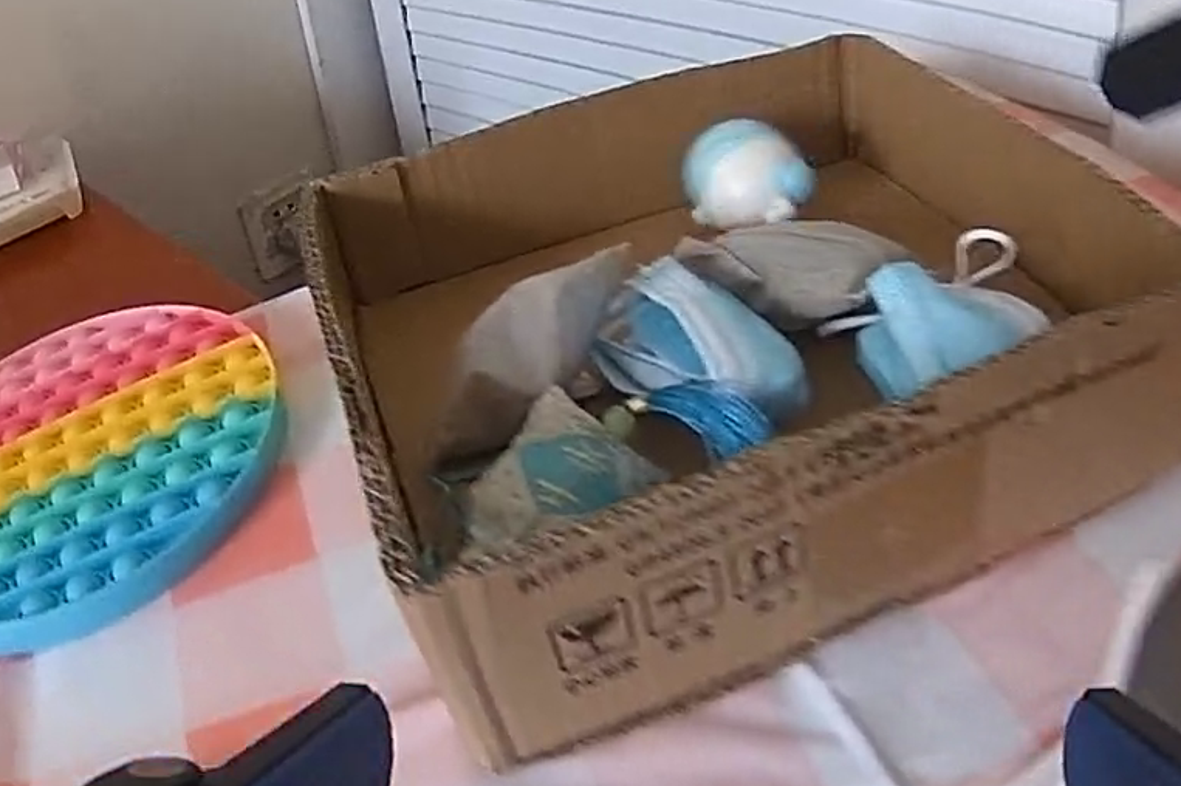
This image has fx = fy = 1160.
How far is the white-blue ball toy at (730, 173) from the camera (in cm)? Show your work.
True size ≈ 5.0 cm
Edge pixels: (682, 179), (807, 164)
Size in pixels = √((807 - 682)² + (179 - 164)²) = 126 px
Depth = focal length · true size / size in pixels = 1160 · 5.0 / 126 = 46.0 cm
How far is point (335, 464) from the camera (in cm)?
40.8
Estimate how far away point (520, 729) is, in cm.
28.8
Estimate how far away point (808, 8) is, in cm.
68.9
